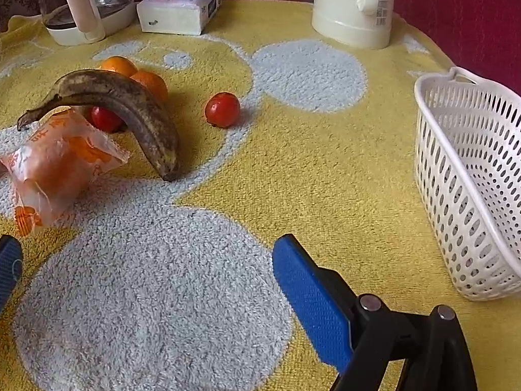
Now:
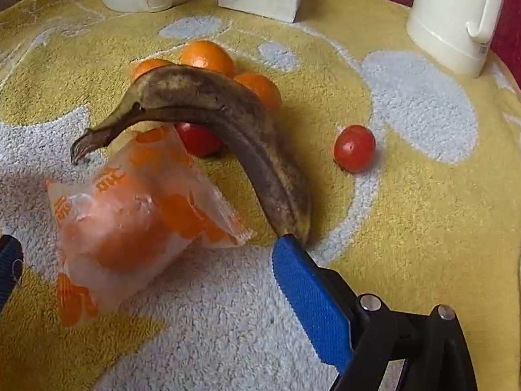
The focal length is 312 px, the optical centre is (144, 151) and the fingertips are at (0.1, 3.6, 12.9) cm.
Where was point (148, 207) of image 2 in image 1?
[61, 143]
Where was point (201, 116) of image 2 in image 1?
[97, 98]
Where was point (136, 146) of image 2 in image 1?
[54, 117]
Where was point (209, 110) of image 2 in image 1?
[101, 94]
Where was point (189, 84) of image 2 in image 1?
[88, 79]
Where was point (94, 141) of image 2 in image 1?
[30, 116]
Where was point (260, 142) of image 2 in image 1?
[136, 108]
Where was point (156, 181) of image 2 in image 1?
[65, 131]
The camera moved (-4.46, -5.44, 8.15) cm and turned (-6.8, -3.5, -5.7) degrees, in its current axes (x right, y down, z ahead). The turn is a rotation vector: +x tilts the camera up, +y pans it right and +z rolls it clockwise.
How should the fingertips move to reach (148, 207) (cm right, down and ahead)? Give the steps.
Same point in image 1: (61, 143)
Lens distortion: small
With the camera's turn undone = (61, 143) rotated by (6.8, 3.5, 5.7) degrees = (83, 99)
Shift in y = 99 − 207 = -108 px
Pixels from centre = 99 − 151 = -52 px
Depth = (focal length × move down − pixels from centre × move ahead) / shift = (312 × (-5.44) − (-52) × 8.15) / (-108) = (-1697.28 − (-423.8)) / (-108) = -1273.48 / (-108) = 11.8 cm
Right of the camera = (x − centre x) × depth / focal length = (148 − 144) × 11.8 / 312 = 0.2 cm
Down from the camera = (y − centre y) × depth / focal length = (207 − 151) × 11.8 / 312 = 2.1 cm
Offset = (right, down, depth) − fingertips = (0.2, 2.1, 11.8) − (0.1, 3.6, 12.9) = (0.1, -1.5, -1.1) cm
Is that point where the fingertips would close? maybe
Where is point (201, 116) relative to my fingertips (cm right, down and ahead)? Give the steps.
Same point in image 1: (97, 98)
Lens distortion: small
With the camera's turn undone = (97, 98) rotated by (6.8, 3.5, 5.7) degrees = (123, 56)
Shift in x = 123 − 201 = -78 px
Pixels from centre = 123 − 144 = -21 px
Depth = (focal length × move right − pixels from centre × move ahead) / shift = (312 × (-4.46) − (-21) × 8.15) / (-78) = (-1391.52 − (-171.15)) / (-78) = -1220.37 / (-78) = 15.6 cm
Right of the camera = (x − centre x) × depth / focal length = (201 − 144) × 15.6 / 312 = 2.8 cm
Down from the camera = (y − centre y) × depth / focal length = (116 − 151) × 15.6 / 312 = -1.8 cm
Offset = (right, down, depth) − fingertips = (2.8, -1.8, 15.6) − (0.1, 3.6, 12.9) = (2.7, -5.4, 2.7) cm
Is that point where the fingertips would close? no
